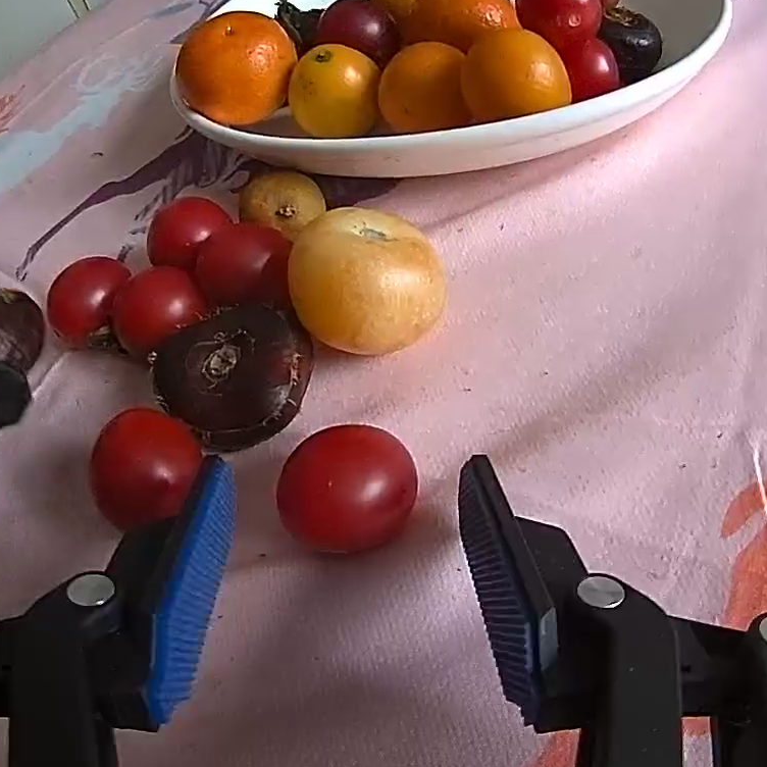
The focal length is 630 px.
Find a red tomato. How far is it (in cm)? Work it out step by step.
Location: (347, 491)
Edges: (276, 489), (417, 489)
Size in the image = 417 − 276 = 141 px
Physical size ≈ 2.9 cm
Depth = focal length × physical size / size in the image = 630 × 2.9 / 141 = 13.0 cm
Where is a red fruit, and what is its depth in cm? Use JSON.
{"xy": [557, 2], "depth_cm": 17.7}
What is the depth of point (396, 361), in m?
0.17
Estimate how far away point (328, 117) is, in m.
0.22
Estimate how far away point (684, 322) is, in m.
0.15
